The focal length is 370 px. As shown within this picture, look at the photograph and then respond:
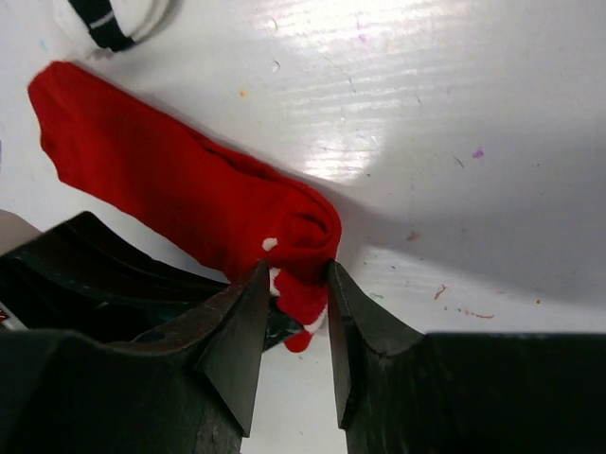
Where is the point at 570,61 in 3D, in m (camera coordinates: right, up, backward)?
(0.071, 0.045, -0.100)

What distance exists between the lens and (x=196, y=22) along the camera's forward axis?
0.155 meters

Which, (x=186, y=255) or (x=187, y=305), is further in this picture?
(x=186, y=255)

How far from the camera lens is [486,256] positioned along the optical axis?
0.138 m

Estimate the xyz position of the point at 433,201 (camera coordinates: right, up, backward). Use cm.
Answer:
(4.6, 0.9, -13.9)

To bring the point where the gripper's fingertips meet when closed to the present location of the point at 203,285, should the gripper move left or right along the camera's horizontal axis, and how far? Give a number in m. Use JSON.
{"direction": "left", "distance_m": 0.047}

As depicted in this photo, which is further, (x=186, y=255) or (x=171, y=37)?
(x=186, y=255)

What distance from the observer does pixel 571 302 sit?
130 millimetres

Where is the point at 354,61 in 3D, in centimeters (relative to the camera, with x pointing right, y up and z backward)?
(1.5, 5.7, -12.9)

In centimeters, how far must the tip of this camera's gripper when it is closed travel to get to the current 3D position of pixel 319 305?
3.0

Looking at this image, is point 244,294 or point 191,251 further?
point 191,251

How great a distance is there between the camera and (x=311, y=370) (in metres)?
0.227

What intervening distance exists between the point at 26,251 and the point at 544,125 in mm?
190

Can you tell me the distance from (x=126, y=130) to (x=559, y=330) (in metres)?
0.220

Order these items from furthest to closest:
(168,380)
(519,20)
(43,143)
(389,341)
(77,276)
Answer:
(43,143)
(77,276)
(519,20)
(389,341)
(168,380)

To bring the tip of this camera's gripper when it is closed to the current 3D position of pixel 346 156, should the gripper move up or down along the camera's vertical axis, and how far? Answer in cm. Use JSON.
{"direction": "up", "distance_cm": 4.6}

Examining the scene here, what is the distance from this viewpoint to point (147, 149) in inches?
7.76

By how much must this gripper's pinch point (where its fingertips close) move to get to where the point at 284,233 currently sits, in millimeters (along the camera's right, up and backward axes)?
(-6, 15, -16)

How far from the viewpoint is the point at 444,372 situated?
3.2cm

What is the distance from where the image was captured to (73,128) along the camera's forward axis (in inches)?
8.48

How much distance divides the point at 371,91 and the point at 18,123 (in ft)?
0.906

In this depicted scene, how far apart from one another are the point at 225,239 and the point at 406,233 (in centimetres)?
9.1

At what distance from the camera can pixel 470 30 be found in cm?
10.8

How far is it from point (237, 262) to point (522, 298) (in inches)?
5.02

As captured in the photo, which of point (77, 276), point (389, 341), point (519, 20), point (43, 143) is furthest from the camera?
point (43, 143)

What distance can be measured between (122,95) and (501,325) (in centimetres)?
21.1

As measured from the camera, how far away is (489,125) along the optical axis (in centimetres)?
11.7
